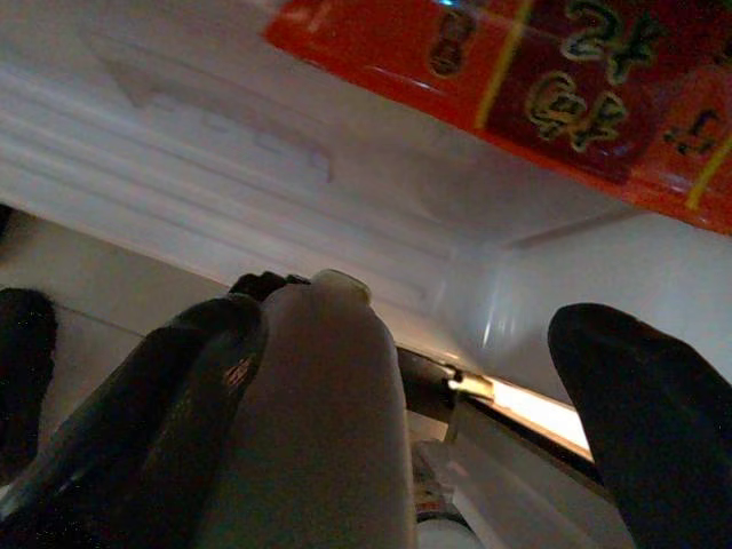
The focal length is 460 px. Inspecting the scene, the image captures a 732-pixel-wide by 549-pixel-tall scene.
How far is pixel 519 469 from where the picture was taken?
1.101 feet

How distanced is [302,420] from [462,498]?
0.308m

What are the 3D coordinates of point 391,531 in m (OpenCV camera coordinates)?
(0.004, 0.046, 0.081)

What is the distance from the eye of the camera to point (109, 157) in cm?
36.2

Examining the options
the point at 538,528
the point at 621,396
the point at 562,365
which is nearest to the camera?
the point at 621,396

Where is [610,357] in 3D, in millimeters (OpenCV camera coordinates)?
(41, 15, 78)

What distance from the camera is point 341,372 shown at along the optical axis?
110mm

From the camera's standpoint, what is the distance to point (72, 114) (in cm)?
35.6

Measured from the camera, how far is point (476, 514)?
1.070 ft

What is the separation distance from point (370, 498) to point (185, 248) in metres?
0.349

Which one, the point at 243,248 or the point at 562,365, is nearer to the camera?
the point at 562,365

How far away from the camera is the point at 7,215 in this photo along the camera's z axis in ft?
1.496

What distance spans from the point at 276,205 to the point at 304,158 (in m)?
0.044

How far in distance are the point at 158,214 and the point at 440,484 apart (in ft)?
1.070

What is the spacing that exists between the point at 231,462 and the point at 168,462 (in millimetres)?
21

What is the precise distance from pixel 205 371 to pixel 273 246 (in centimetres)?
31.7

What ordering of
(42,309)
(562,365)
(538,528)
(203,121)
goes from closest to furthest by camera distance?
(562,365)
(538,528)
(203,121)
(42,309)

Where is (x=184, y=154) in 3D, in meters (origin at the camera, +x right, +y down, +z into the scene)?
(-0.143, -0.090, 0.363)

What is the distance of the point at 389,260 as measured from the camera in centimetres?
38.0

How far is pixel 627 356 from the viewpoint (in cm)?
7.3

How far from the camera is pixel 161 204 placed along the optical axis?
0.379 metres

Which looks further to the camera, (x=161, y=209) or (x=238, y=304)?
(x=161, y=209)

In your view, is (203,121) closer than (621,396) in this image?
No
